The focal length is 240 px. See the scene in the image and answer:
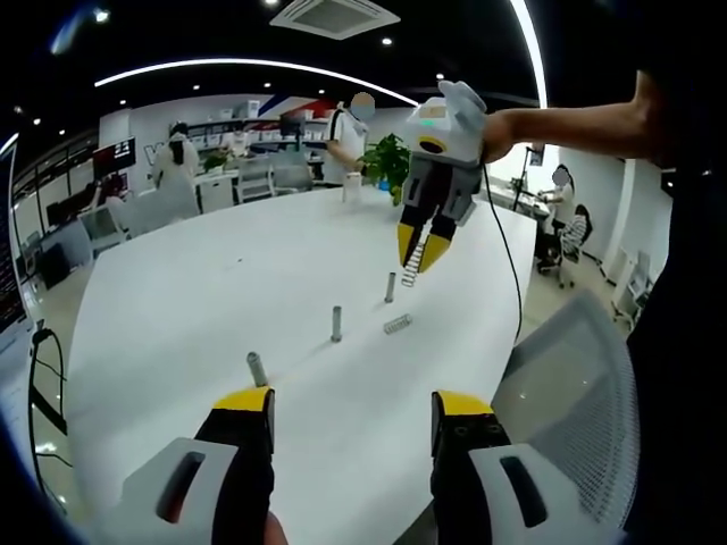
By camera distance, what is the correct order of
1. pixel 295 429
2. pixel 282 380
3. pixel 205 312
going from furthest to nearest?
pixel 205 312, pixel 282 380, pixel 295 429

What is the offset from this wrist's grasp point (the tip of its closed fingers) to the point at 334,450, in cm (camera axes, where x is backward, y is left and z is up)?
(-9.0, 2.7, -11.5)

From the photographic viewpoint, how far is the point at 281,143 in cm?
486.6

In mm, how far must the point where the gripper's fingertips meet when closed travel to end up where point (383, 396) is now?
174

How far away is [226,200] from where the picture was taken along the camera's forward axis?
250.3 centimetres

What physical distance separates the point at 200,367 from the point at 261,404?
268 mm

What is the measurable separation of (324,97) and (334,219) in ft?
21.266

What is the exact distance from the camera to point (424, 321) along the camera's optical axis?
0.395 m

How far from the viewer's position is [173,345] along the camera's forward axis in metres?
0.291

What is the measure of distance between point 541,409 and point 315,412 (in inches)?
11.32

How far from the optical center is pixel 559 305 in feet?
6.051

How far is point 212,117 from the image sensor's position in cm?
376.7

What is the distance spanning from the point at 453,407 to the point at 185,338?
38.9 centimetres

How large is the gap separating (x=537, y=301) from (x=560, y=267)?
4.476ft

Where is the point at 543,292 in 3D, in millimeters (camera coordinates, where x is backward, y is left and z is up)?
(-2072, -2052, -102)

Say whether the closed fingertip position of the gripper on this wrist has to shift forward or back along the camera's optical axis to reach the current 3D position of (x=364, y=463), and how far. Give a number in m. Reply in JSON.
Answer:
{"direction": "forward", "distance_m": 0.078}

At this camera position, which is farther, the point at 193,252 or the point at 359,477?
the point at 193,252

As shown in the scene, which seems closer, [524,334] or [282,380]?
[282,380]

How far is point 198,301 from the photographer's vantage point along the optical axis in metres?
0.391

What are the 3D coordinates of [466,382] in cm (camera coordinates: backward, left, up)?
(-28.7, -15.0, -13.6)

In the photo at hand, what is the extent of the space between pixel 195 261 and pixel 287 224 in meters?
0.348

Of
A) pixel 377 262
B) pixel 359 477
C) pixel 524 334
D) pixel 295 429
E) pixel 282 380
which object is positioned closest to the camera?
pixel 359 477

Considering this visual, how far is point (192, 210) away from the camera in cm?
106.9

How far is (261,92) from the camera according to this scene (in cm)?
421.5

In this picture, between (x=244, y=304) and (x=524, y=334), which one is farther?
(x=524, y=334)

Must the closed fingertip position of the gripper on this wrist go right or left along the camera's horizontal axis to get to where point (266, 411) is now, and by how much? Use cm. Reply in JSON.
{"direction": "left", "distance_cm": 4.0}

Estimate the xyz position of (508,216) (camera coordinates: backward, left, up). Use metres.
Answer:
(-1.327, -1.001, 0.445)
